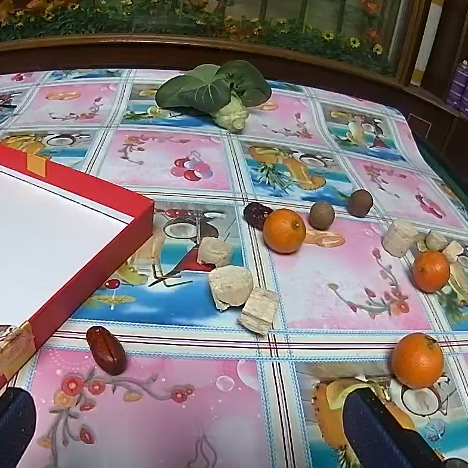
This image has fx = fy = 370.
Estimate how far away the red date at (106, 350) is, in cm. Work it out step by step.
Physical size ~ 2.9 cm
Edge pixels: (95, 326), (119, 375)
Size in the image = sqrt((119 - 95)**2 + (375 - 326)**2) = 55 px
Depth = focal length * physical size / size in the image = 370 * 2.9 / 55 = 19.5 cm
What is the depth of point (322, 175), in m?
0.372
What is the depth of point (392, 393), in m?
0.191
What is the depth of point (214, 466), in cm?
15.7
